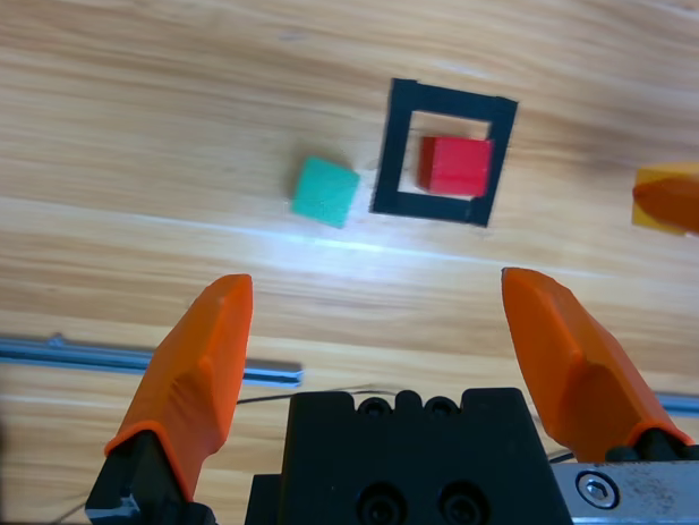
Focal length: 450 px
What's the as-the-crow-flies distance from point (459,174) to the green cube located at (325,192)? Reply in plain English.
Answer: The distance is about 0.096 metres.
Compared with point (88,104), is point (662,462) closer to the camera?
Answer: Yes.
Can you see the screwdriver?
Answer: No.
How far is point (156,511) from where the picture was taken? Reply in plain English.
Answer: Roughly 0.075 metres.
